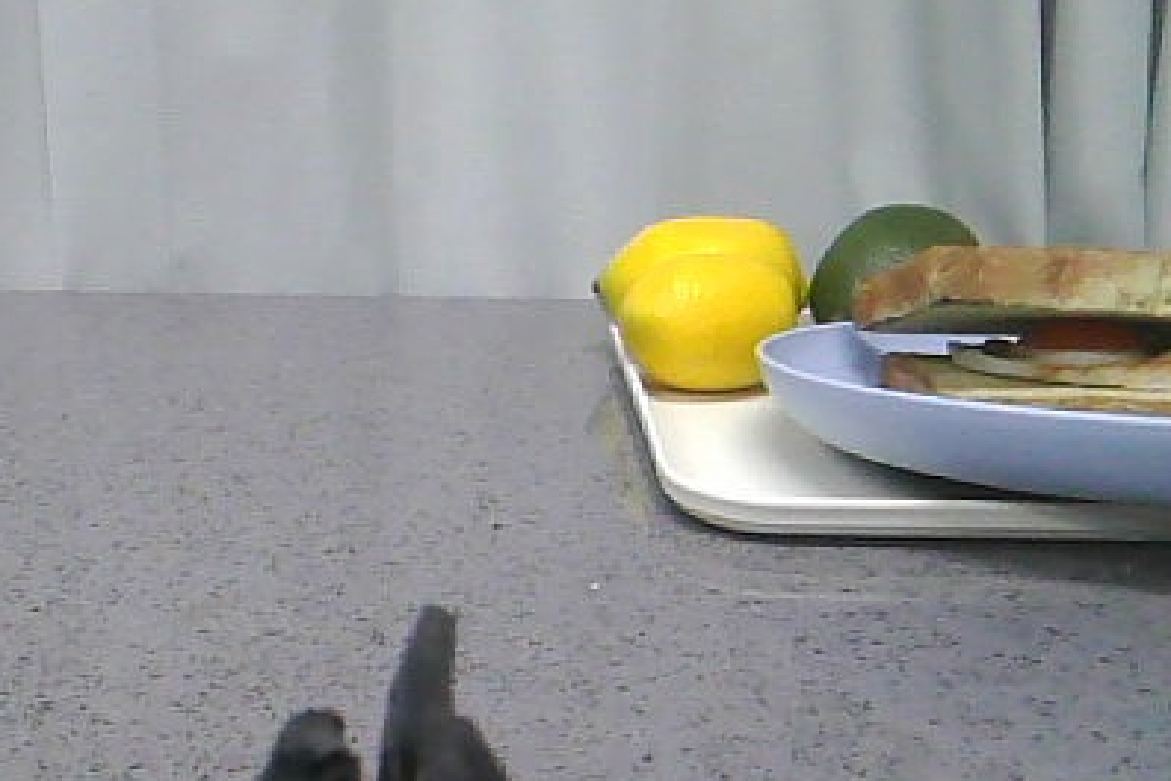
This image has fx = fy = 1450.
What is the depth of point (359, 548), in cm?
44.3
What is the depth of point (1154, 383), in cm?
46.2
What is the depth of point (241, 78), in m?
0.746
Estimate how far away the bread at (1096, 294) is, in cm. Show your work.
Physical size ≈ 2.4 cm
Edge pixels: (1094, 326), (1099, 249)
Size in the image = √((1099 − 1094)² + (326 − 249)²) = 77 px
Depth = focal length × physical size ÷ size in the image = 1450 × 2.4 ÷ 77 = 45.2 cm
